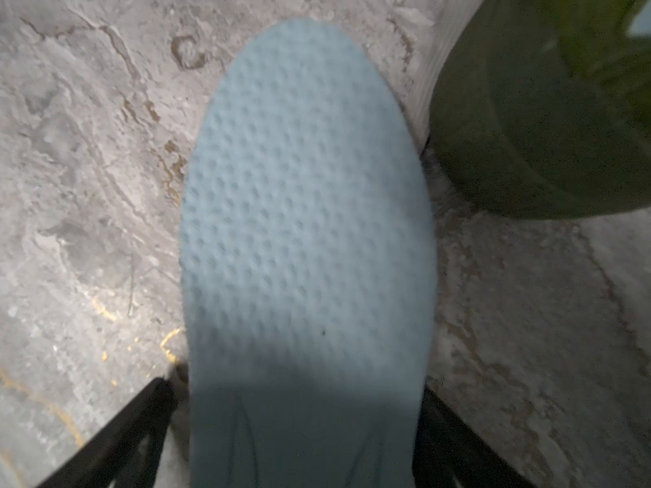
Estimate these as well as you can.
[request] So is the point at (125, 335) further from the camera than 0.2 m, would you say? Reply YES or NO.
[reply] NO.
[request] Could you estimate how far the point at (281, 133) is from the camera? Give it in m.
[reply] 0.085 m.
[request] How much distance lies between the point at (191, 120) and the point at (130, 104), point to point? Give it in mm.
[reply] 23 mm.
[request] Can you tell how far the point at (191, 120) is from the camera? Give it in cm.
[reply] 9.3 cm.
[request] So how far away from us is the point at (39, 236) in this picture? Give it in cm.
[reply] 8.4 cm.
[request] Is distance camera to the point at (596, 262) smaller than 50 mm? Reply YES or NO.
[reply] NO.
